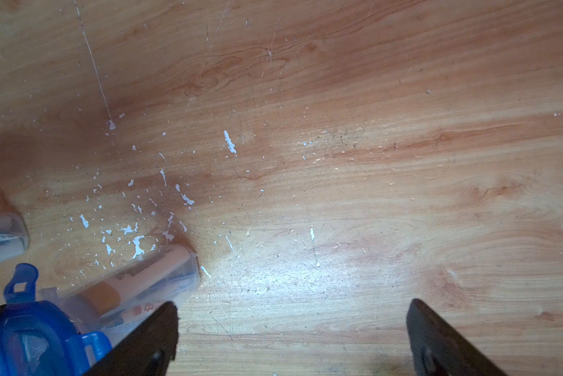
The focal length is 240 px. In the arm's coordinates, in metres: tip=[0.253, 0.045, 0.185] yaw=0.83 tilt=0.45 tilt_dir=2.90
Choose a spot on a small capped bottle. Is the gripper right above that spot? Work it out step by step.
Small capped bottle: pixel (146, 275)
Where the gripper would land: (330, 216)
Offset right in the picture ≈ -0.176 m
Offset up in the picture ≈ -0.050 m
Picture right, in the arm's axes = (cos(yaw), sin(yaw)) = (cos(0.83), sin(0.83)) = (0.675, 0.738)
Picture up, in the arm's axes = (-sin(yaw), cos(yaw)) = (-0.738, 0.675)
Move = offset right × picture right + offset up × picture up = -0.176 × (0.675, 0.738) + (-0.050) × (-0.738, 0.675) = (-0.082, -0.164) m
Target = tip + move = (0.253, 0.045) + (-0.082, -0.164) = (0.171, -0.119) m
Length of the move = √((-0.082)² + (-0.164)²) = 0.183 m
Lined up (within 0.02 m)? 0.183 ≥ 0.02, so no
